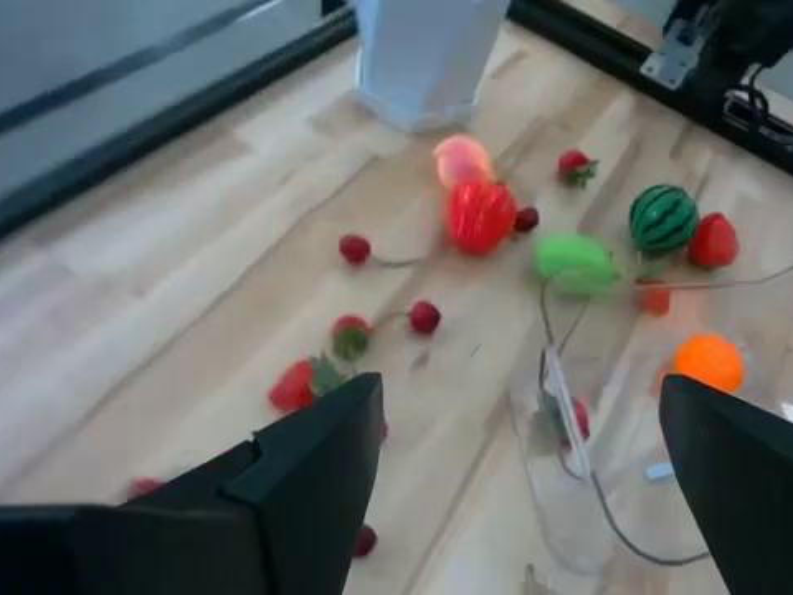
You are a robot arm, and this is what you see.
Is the red cherry located at column 356, row 247 still farther away than 380 millimeters along the line the tool tip is pointing? (Y/N)
N.
How far is the red strawberry located at column 714, row 242 beyond where the jaws currently end, along the gripper axis?
Approximately 382 millimeters.
Tell me whether the red cherry located at column 356, row 247 sits left of the fingers. (Y/N)
Y.
How far laterally do the gripper fingers have to travel to be aligned with the red strawberry located at column 714, row 242?
Close to 207 millimeters to the right.
